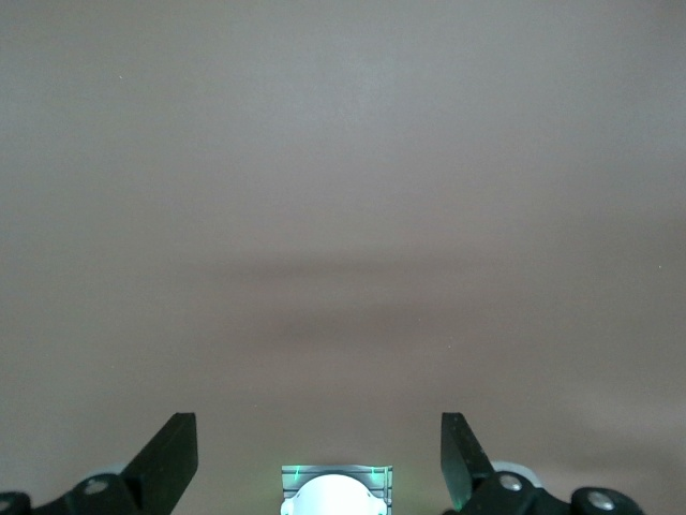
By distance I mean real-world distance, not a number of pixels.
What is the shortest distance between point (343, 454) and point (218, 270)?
0.381 metres

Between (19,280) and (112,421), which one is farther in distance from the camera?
(112,421)

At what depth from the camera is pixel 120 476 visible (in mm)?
113

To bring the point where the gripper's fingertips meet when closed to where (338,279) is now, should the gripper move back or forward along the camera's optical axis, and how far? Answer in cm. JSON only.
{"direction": "forward", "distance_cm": 47.7}

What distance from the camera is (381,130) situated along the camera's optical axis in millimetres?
588

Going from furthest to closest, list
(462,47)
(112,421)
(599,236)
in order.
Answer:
(112,421) > (599,236) > (462,47)

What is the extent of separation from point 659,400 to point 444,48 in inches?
26.32

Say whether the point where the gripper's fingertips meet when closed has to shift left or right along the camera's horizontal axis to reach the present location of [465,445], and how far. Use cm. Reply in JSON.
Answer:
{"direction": "right", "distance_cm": 4.6}

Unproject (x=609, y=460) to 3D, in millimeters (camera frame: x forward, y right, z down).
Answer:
(721, 461, 348)

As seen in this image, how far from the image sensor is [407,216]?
61.8cm

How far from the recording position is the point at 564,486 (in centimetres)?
73.4

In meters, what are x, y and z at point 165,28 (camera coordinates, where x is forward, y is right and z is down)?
(0.555, -0.244, -0.315)

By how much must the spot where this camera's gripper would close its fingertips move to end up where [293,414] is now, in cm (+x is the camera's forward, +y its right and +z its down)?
(53.4, -7.9, 19.5)

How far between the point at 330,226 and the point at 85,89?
1.284ft

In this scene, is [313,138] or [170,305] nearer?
[313,138]

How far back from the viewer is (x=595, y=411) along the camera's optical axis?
0.698 meters

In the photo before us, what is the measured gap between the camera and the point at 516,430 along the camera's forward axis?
70.7 centimetres

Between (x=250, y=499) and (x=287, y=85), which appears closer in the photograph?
(x=287, y=85)

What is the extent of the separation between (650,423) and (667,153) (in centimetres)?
44.8

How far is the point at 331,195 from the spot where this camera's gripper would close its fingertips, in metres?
0.474

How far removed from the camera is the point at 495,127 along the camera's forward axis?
587 mm

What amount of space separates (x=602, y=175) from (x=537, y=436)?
442 millimetres

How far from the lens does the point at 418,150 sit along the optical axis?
0.595 metres

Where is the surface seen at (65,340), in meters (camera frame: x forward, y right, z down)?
(0.664, -0.452, 0.126)

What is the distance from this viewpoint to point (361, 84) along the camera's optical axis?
0.573 meters

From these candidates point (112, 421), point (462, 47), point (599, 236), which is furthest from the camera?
point (112, 421)

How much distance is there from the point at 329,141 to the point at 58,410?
0.634 meters
